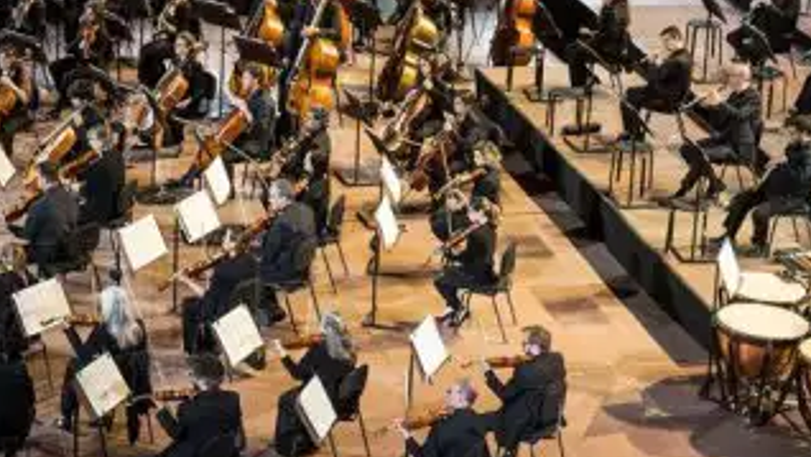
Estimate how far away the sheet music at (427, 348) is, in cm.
1419.5
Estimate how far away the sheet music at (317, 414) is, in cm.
1364.1
